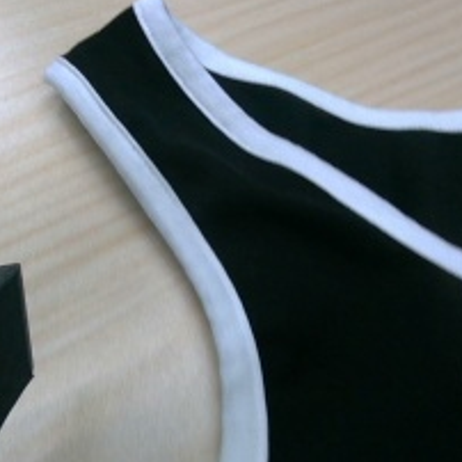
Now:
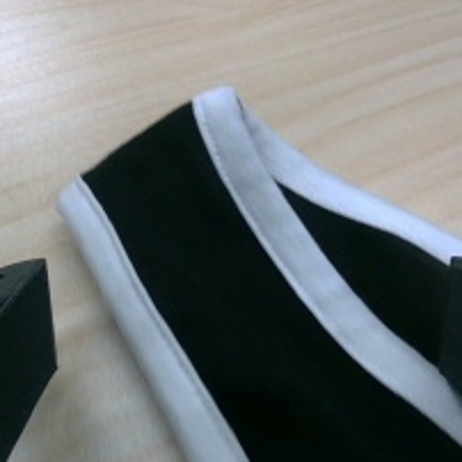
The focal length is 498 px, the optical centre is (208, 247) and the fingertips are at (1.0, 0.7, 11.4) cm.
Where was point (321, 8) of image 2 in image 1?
out of view
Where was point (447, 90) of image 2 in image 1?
[319, 7]
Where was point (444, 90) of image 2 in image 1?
[317, 7]
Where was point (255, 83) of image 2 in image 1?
[179, 8]
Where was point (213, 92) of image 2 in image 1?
out of view
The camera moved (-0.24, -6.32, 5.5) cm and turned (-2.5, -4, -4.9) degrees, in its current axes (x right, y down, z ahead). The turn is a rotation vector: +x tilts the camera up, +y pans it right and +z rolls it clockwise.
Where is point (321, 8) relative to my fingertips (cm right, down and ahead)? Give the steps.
Same point in image 1: out of view, so can't triangulate
Estimated depth ~ 18.2 cm
Right of the camera = (x - centre x) * depth / focal length = (321 - 208) * 18.2 / 498 = 4.1 cm
Down from the camera = (y - centre y) * depth / focal length = (8 - 247) * 18.2 / 498 = -8.7 cm
From the fingertips = (right, down, depth) - fingertips = (4.1, -8.7, 18.2) - (1.0, 0.7, 11.4) = (3.1, -9.4, 6.8) cm
Between the fingers? no
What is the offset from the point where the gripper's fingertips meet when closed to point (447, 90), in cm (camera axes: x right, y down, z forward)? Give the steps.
Same point in image 1: (319, 7)
Lens distortion: small
With the camera's turn undone = (319, 7) rotated by (2.5, 4, 4.9) degrees = (381, -13)
Parallax in y = -13 - 90 = -103 px
Pixels from centre = -13 - 247 = -260 px
Depth = (focal length * move down - pixels from centre * move ahead) / parallax = (498 * (-6.32) - (-260) * 5.5) / (-103) = (-3147.36 - (-1430)) / (-103) = -1717.36 / (-103) = 16.7 cm
Right of the camera = (x - centre x) * depth / focal length = (447 - 208) * 16.7 / 498 = 8.0 cm
Down from the camera = (y - centre y) * depth / focal length = (90 - 247) * 16.7 / 498 = -5.3 cm
From the fingertips = (right, down, depth) - fingertips = (8.0, -5.3, 16.7) - (1.0, 0.7, 11.4) = (7.0, -6.0, 5.3) cm
Between the fingers? no
